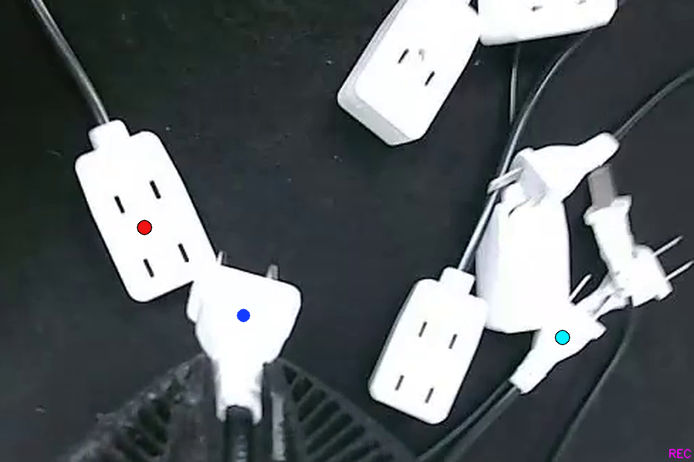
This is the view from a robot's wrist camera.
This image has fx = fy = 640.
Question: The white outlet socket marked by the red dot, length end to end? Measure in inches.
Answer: At its longest, the white outlet socket marked by the red dot measures roughly 2.2 inches.

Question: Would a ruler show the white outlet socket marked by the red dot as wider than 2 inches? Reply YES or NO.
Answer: NO

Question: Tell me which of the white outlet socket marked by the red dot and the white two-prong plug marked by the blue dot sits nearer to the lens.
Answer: Of the white outlet socket marked by the red dot and the white two-prong plug marked by the blue dot, nearest the camera position is the white two-prong plug.

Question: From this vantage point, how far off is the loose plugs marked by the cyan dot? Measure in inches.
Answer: The loose plugs marked by the cyan dot has a depth from the camera of 10.2 inches.

